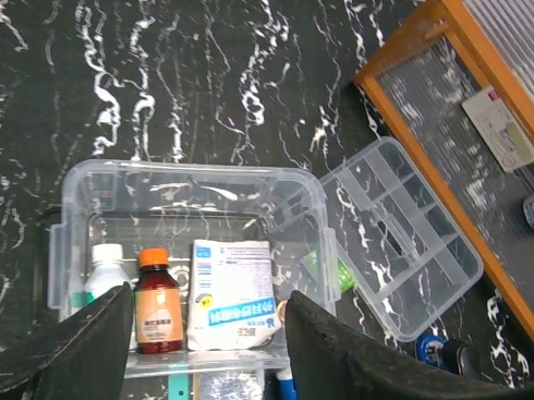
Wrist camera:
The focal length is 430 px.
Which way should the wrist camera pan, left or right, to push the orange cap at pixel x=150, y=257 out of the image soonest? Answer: Right
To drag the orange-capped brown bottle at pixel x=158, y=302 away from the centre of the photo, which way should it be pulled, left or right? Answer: Left
